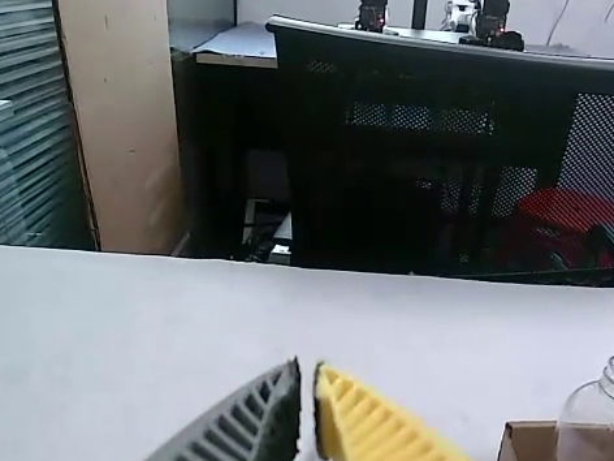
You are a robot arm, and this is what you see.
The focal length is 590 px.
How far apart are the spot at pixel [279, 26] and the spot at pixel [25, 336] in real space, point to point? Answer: 41.1 cm.
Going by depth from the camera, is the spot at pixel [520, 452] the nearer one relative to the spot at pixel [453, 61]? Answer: Yes.
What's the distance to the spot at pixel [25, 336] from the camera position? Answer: 48.3 cm.
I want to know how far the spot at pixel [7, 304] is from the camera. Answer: 52.6 cm.
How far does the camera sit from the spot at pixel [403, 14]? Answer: 211.5 cm.
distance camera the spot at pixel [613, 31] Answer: 199.8 cm.
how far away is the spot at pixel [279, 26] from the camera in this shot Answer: 66.8 cm.
